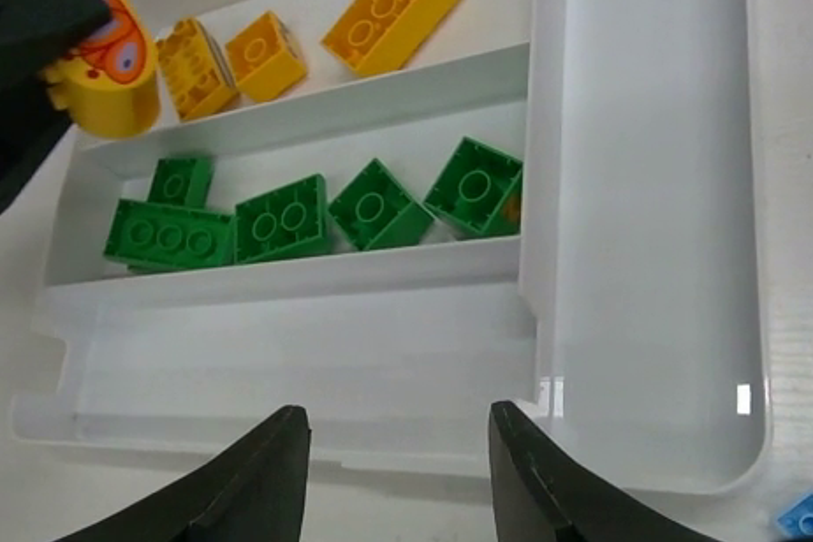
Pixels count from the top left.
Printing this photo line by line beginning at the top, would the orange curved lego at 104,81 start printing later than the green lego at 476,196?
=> no
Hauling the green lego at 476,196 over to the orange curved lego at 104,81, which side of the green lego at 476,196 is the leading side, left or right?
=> left
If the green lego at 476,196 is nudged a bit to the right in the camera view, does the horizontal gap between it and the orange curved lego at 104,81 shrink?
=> no
